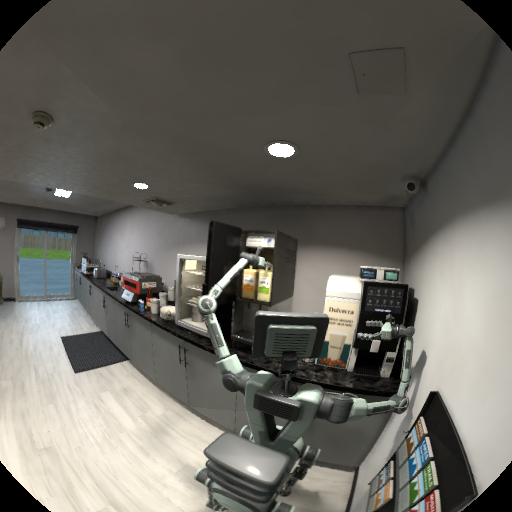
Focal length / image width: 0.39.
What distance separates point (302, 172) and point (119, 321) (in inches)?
104.94

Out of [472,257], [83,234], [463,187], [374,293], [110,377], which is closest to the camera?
[472,257]

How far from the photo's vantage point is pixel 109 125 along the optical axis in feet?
1.731

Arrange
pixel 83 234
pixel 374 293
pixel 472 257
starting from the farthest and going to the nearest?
1. pixel 83 234
2. pixel 374 293
3. pixel 472 257

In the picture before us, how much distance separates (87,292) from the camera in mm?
2953

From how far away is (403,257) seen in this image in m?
1.242

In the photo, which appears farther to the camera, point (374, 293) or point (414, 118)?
point (374, 293)

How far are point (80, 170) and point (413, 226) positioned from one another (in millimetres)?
2298

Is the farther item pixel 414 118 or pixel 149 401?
pixel 149 401

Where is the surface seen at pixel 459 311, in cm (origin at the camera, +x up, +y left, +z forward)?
(-19.1, -70.0, 40.0)

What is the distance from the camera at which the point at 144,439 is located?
0.929 metres

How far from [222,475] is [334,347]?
3.061ft

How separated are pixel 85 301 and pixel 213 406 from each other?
3.798 metres

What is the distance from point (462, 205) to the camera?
0.406 meters

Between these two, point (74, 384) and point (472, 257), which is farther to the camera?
point (74, 384)

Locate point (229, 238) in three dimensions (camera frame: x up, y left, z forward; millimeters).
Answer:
(105, 158, 1171)

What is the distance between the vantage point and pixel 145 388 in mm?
1626

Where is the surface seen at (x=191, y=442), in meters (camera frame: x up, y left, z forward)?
(-1.539, 0.532, 1.050)

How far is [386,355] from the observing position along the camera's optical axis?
0.864 m

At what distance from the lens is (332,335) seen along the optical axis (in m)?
1.064

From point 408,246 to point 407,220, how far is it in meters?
0.203

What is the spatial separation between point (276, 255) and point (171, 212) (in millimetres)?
1745

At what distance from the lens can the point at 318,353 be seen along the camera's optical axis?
0.651m
